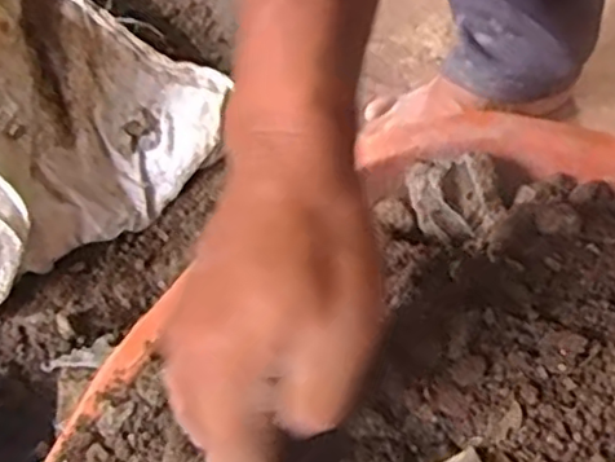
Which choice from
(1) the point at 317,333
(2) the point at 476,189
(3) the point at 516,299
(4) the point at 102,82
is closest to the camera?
(1) the point at 317,333

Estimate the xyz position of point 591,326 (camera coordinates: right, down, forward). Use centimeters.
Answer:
(12.5, 4.2, 33.7)

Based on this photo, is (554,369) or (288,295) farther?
(554,369)

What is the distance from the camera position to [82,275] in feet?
1.813

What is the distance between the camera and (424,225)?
17.33 inches

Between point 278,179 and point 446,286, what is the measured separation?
0.508ft

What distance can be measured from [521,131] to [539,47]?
0.167m

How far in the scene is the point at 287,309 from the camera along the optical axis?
0.245m

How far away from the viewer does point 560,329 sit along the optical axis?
0.334 metres

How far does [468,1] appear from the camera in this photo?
23.75 inches

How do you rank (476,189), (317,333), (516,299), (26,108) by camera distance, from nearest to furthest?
(317,333) → (516,299) → (476,189) → (26,108)

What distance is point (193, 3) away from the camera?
0.719 meters

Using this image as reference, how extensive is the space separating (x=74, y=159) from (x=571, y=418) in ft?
1.318

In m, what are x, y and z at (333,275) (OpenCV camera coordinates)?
(0.009, 0.015, 0.251)

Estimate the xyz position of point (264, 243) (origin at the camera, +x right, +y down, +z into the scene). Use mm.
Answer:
(-14, 4, 255)

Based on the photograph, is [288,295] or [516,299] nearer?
[288,295]

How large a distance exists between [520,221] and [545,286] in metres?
0.044

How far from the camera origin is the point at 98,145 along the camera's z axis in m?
0.588

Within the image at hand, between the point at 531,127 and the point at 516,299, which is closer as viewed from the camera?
the point at 516,299

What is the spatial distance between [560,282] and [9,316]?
356 millimetres

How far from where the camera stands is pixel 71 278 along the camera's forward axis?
1.796ft

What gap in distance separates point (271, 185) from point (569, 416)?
6.06 inches

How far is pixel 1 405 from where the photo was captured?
1.624 feet
